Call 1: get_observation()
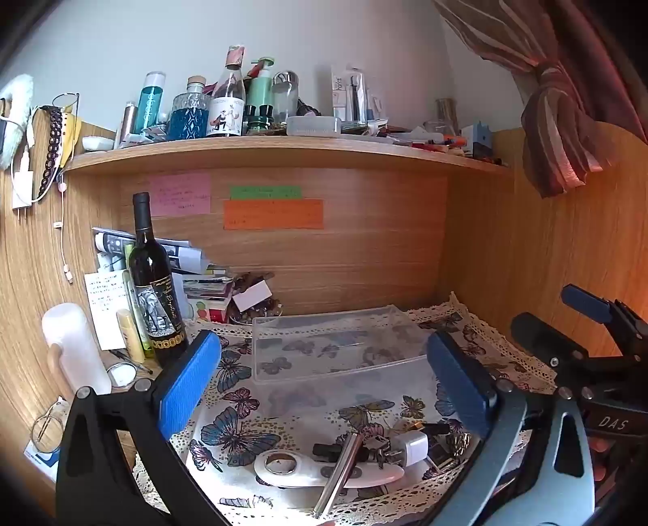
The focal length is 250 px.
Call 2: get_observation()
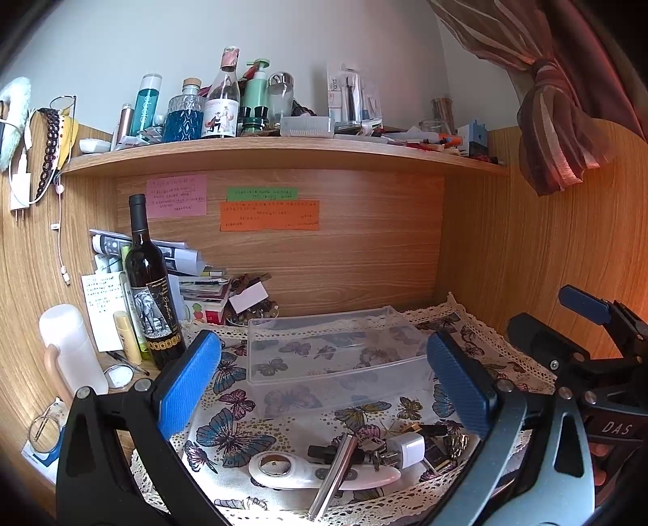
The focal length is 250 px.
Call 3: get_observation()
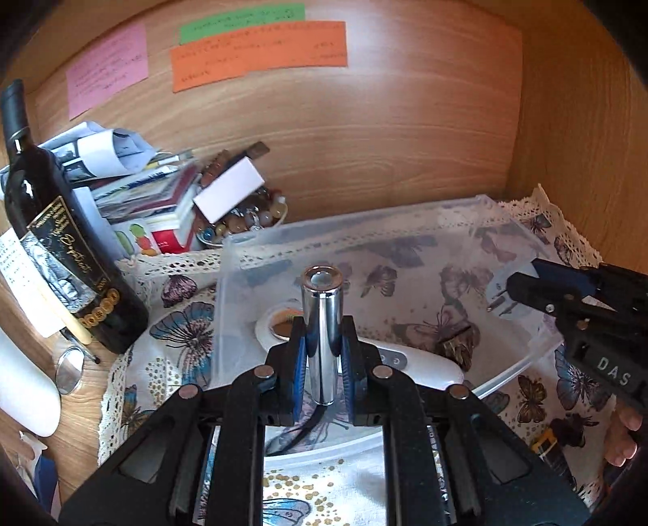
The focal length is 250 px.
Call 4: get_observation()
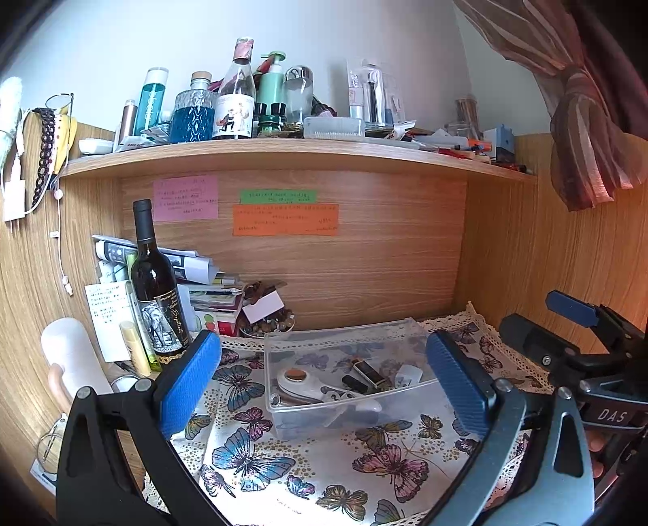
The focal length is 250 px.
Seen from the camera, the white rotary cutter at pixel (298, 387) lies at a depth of 309 mm.
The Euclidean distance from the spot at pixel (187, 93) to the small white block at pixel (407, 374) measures 489 mm.
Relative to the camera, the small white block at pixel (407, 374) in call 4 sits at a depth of 323 mm.
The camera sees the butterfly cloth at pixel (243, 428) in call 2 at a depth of 244 mm.
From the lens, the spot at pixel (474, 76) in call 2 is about 403 mm away.
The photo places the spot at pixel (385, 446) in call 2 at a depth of 217 mm.
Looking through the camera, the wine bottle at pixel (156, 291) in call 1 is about 301 mm away.
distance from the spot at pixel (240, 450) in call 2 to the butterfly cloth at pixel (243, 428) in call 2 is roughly 34 mm
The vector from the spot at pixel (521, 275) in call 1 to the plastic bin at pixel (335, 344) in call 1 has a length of 373 mm.
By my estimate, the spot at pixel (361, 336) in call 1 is 474 mm from the camera.
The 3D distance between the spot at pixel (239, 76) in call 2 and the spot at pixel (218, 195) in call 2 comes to 265 mm.
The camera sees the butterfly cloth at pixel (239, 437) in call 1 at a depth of 231 mm.
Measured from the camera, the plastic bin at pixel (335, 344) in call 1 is 449 mm away.
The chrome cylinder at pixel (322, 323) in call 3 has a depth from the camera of 94 mm.
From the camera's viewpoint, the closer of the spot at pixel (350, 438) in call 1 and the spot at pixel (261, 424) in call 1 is the spot at pixel (350, 438) in call 1.
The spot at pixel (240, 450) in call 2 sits 212 mm from the camera.
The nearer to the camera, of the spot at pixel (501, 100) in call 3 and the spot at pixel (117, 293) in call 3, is the spot at pixel (117, 293) in call 3.
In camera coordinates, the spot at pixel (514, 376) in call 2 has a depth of 293 mm.
